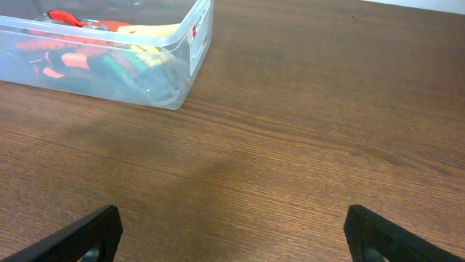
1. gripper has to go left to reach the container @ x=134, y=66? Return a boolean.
true
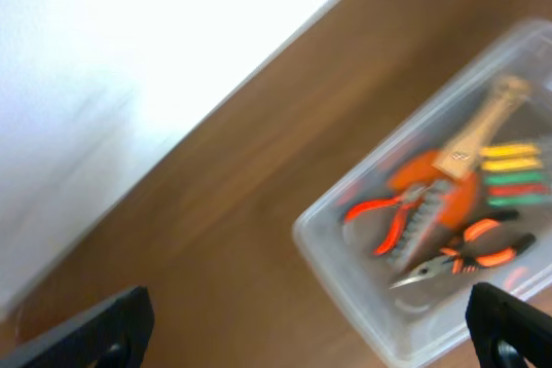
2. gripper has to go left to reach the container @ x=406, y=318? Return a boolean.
false
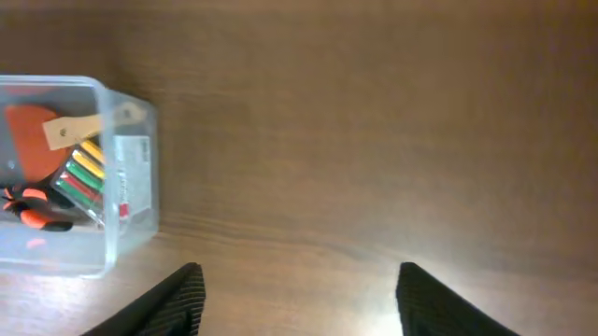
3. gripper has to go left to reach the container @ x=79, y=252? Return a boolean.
true
